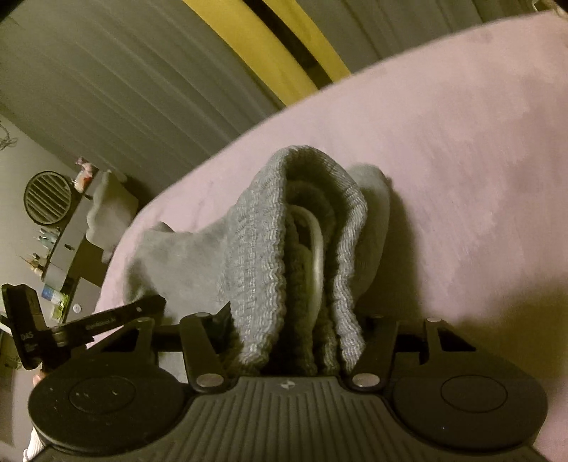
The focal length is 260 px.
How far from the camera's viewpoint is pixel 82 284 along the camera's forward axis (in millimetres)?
1308

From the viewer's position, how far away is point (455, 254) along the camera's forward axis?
0.577 feet

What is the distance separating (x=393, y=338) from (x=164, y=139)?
1.602 metres

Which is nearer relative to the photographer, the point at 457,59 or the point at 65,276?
the point at 457,59

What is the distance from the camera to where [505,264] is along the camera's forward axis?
146 mm

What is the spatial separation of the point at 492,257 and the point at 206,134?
4.669 feet

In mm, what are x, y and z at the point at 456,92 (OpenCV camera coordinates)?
(203, -178, 238)

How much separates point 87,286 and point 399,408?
1886mm

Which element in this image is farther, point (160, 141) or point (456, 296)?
point (160, 141)

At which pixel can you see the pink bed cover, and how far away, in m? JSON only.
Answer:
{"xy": [444, 142], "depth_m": 0.224}

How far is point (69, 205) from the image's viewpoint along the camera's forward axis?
166.5cm

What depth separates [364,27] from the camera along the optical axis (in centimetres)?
77.3

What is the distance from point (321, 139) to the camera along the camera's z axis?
1.137 ft

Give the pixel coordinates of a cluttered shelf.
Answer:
[60, 256]

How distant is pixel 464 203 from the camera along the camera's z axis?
0.188 m

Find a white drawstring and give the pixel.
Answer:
(316, 249)

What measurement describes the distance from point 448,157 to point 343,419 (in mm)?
250

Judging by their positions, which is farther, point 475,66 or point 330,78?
point 330,78

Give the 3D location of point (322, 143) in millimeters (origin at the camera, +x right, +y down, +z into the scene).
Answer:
(45, -129, 340)

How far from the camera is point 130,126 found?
49.47 inches

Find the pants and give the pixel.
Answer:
[256, 249]
